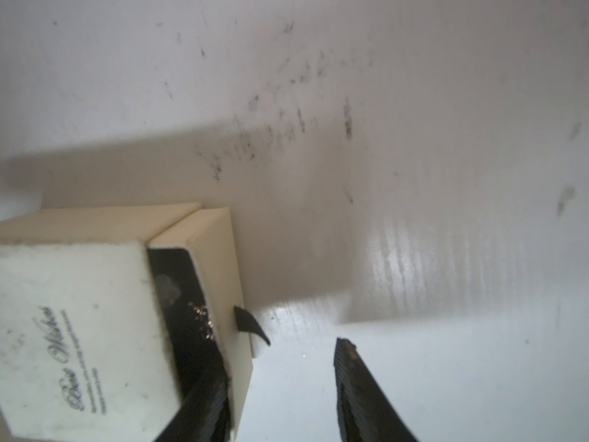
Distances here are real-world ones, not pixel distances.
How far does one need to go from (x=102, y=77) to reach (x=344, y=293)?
12.0 centimetres

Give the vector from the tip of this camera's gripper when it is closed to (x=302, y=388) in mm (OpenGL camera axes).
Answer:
(9, -25, -25)

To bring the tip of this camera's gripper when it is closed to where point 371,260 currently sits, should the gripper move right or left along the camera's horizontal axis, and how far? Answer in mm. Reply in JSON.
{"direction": "right", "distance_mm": 36}

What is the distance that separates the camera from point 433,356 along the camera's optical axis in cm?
11.1

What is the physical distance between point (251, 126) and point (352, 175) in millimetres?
40

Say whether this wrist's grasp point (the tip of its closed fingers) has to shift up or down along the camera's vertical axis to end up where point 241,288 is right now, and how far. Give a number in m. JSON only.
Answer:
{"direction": "up", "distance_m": 0.023}

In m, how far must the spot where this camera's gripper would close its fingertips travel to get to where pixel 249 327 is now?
0.02

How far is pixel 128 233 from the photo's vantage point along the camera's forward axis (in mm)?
74

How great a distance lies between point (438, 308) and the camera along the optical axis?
10.5 centimetres

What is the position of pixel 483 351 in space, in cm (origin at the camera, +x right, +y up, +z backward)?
(7.8, -5.1, -10.9)

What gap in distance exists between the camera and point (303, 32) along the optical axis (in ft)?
0.26

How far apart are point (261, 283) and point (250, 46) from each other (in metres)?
0.08

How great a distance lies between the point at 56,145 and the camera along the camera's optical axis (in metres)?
0.09

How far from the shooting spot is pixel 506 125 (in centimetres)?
8.6

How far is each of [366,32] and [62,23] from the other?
10.4cm

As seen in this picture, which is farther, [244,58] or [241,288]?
[241,288]

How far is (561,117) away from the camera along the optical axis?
0.278ft

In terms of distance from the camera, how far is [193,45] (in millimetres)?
81

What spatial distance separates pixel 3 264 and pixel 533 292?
18.7 cm

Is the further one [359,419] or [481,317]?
[481,317]

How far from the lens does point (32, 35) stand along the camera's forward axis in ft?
0.27

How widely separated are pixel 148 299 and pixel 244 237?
4.0cm

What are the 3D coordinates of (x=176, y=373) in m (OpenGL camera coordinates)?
(-0.040, -0.048, -0.081)

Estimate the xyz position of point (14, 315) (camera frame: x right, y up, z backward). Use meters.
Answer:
(-0.097, -0.030, -0.079)
